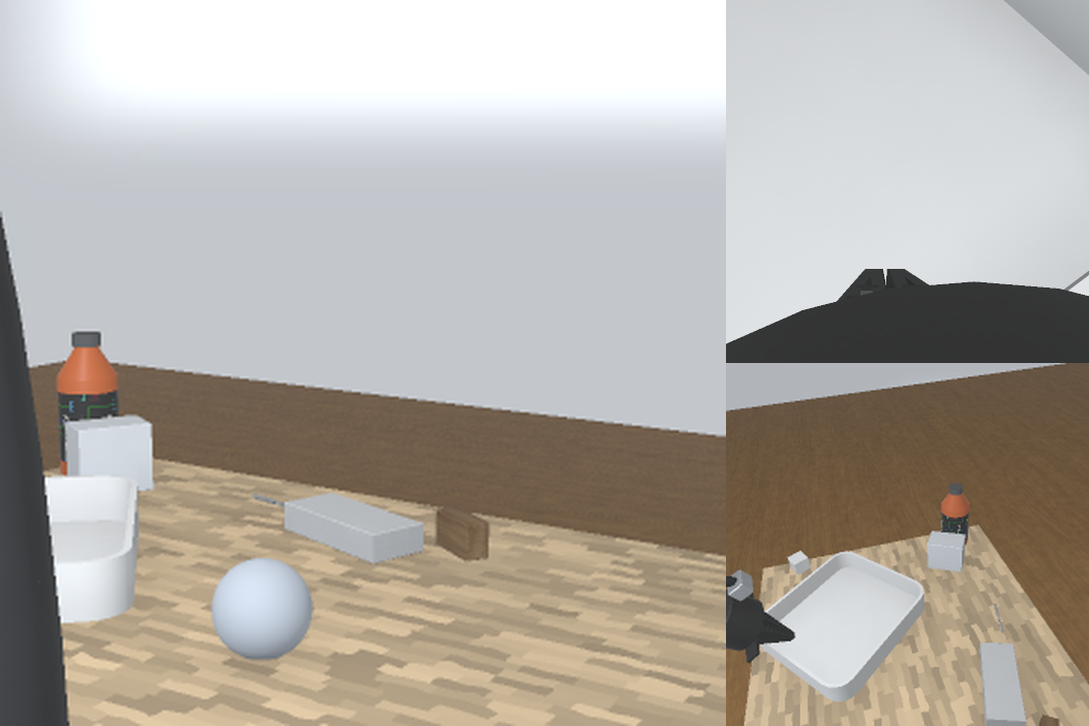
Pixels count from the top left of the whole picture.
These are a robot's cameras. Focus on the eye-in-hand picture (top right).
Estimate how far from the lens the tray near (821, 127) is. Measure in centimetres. Approximately 20.2 cm
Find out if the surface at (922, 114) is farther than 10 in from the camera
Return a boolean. False
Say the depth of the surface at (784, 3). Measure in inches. Approximately 9.1 in
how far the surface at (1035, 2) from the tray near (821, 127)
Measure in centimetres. Approximately 11.1 cm
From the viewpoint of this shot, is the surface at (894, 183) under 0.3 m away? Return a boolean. True
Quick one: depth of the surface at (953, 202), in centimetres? Approximately 18.9 cm
